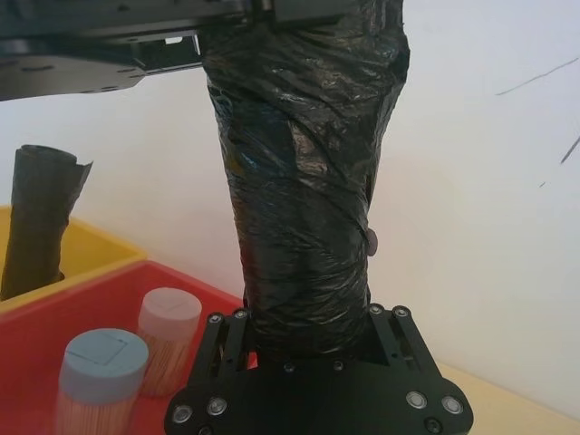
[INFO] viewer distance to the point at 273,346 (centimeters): 13.3
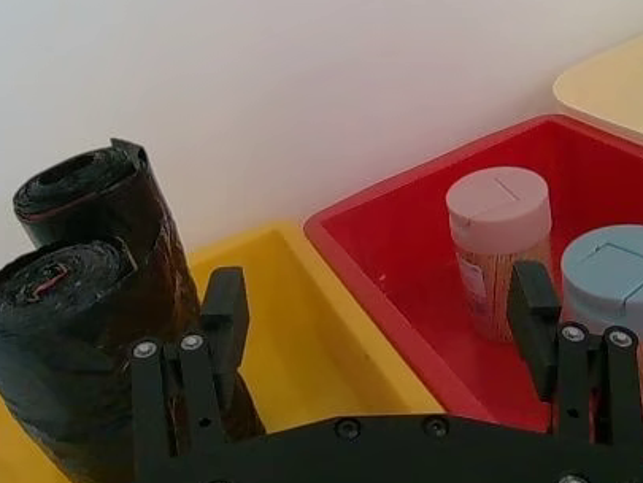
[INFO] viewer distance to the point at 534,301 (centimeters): 16.0
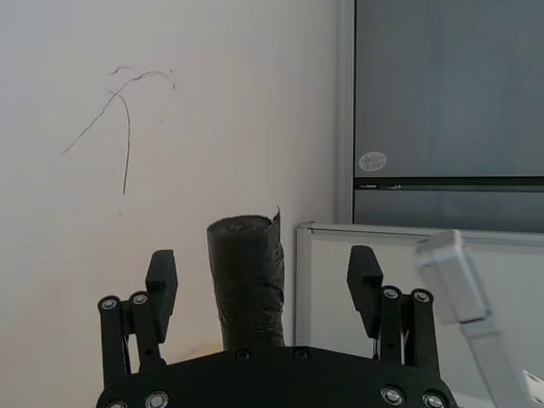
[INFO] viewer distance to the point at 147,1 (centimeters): 40.9
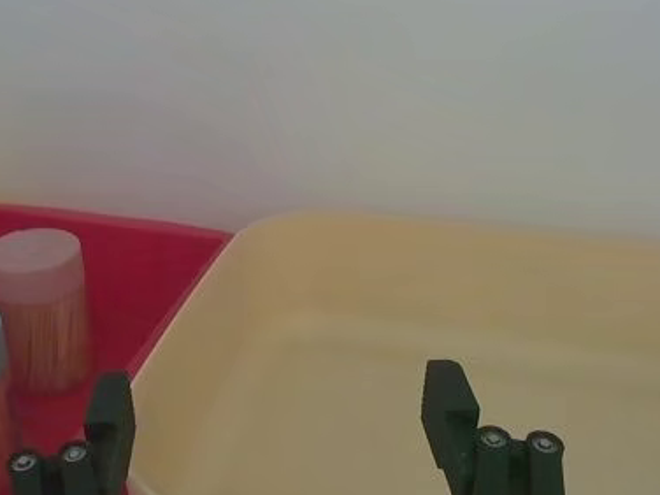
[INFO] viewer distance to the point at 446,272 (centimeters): 41.7
